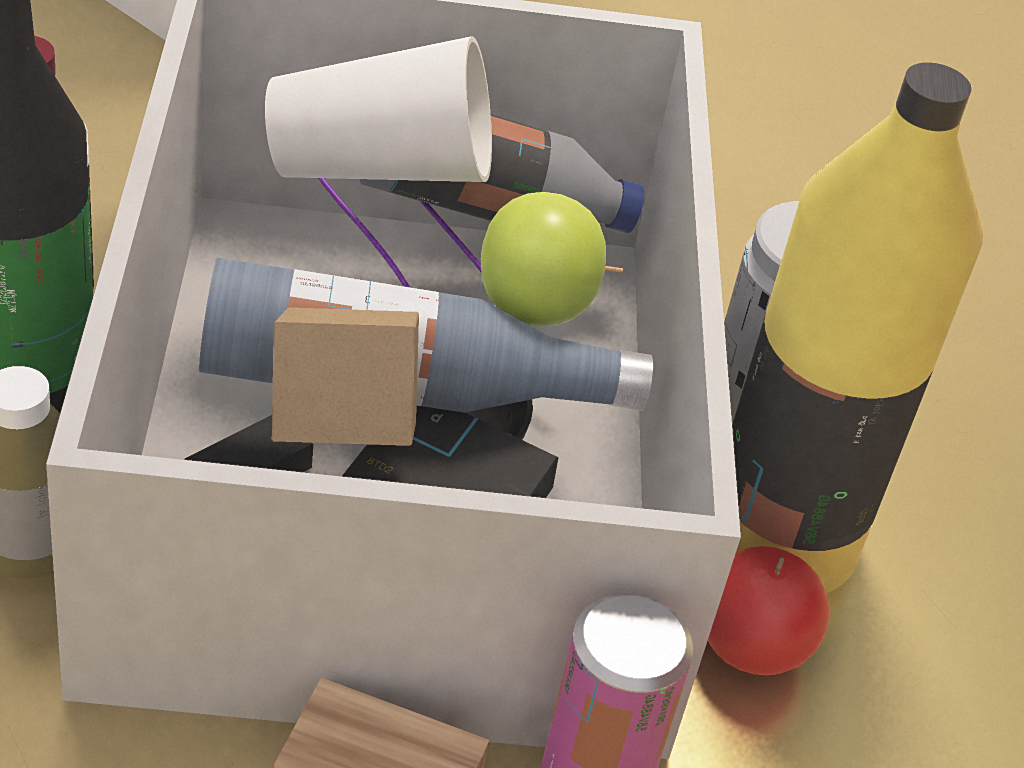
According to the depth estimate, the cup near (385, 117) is 98.4 cm from the camera.
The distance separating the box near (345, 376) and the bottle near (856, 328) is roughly 24.2 cm.
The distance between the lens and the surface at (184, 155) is 107.9 cm.
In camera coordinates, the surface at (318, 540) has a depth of 82.9 cm.
